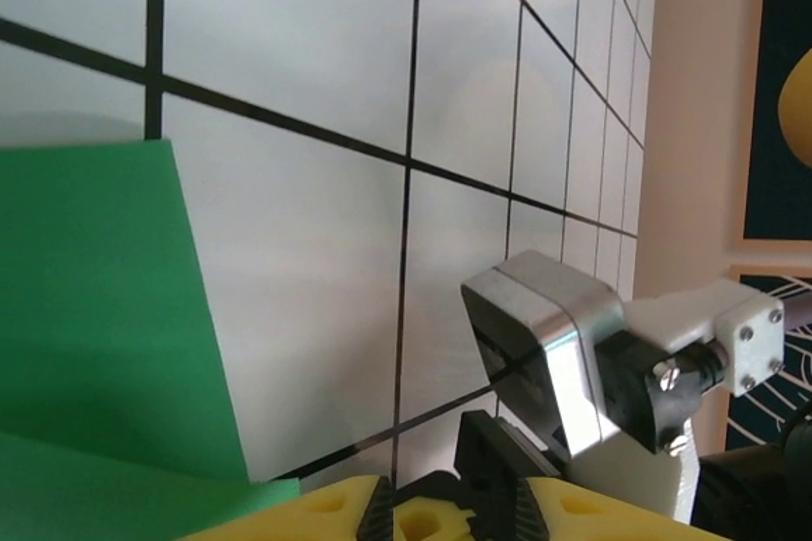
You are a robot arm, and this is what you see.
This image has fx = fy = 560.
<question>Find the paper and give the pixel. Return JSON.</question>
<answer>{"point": [99, 340]}</answer>
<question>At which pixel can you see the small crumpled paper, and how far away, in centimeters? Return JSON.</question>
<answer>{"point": null, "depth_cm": null}</answer>
